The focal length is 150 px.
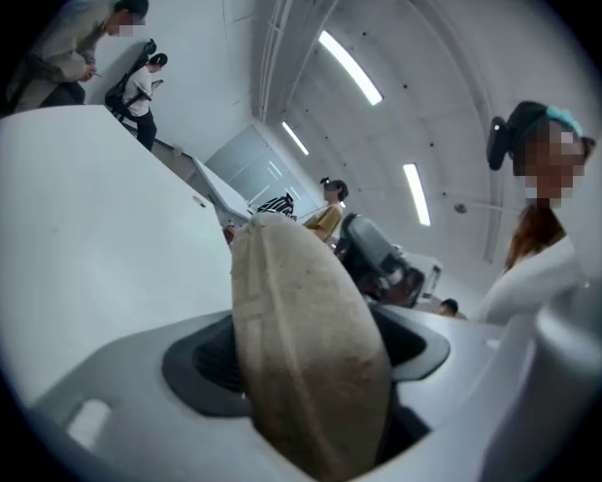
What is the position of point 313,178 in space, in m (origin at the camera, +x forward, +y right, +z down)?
(5.060, 0.435, -2.299)

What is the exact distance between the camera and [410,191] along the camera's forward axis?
279.2cm

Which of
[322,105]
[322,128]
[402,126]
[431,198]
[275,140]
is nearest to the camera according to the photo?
[402,126]

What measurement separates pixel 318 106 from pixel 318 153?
69.74 inches

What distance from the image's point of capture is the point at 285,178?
481.2 cm

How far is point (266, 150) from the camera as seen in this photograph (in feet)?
14.414

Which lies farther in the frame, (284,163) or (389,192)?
(284,163)

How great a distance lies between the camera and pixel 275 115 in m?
4.057

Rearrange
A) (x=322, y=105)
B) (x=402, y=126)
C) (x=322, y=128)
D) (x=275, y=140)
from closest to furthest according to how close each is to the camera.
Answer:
(x=402, y=126) < (x=322, y=105) < (x=322, y=128) < (x=275, y=140)

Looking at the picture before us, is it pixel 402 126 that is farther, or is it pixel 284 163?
pixel 284 163

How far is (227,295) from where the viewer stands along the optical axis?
0.284 metres

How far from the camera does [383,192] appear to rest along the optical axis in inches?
143.38

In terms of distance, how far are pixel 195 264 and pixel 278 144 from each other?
539.3 cm

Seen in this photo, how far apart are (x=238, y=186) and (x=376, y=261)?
5.155 metres

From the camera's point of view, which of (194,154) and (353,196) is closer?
(194,154)

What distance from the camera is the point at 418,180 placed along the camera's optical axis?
1.589 m

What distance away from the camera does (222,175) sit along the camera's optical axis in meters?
4.239

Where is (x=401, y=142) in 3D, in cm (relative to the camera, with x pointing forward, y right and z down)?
(209.2, 190.3, -188.1)

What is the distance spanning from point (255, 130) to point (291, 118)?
52.48 inches

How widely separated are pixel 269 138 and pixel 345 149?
2.598m

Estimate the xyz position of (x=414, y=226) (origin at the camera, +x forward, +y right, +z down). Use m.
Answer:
(3.375, 3.105, -0.371)

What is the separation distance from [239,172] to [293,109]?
2.730 m

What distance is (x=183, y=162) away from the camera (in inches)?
104.49
